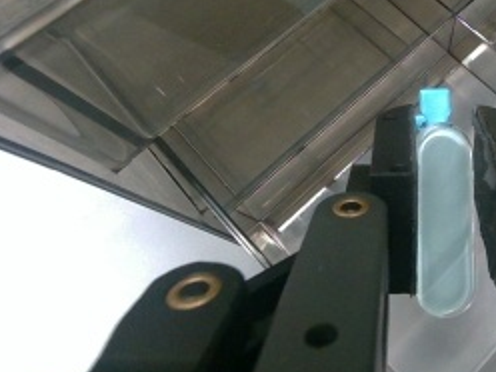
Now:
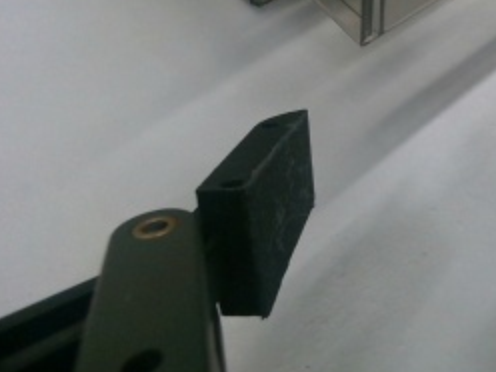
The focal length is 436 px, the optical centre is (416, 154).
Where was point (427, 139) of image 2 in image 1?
out of view
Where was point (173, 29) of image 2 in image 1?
hidden
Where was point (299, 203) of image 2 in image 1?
on the gripper
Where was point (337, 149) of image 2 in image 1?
out of view
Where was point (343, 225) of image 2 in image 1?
out of view
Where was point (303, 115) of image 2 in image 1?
on the gripper
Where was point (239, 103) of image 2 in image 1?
out of view
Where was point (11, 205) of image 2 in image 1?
out of view
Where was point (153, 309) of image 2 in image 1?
on the gripper
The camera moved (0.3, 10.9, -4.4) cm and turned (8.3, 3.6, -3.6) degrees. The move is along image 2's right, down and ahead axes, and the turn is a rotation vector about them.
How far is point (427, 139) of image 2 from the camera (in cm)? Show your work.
In image 1: out of view, so can't triangulate
Depth ≈ 15.5 cm
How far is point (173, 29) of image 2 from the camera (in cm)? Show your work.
In image 1: hidden, so can't triangulate
Depth ≈ 17.3 cm
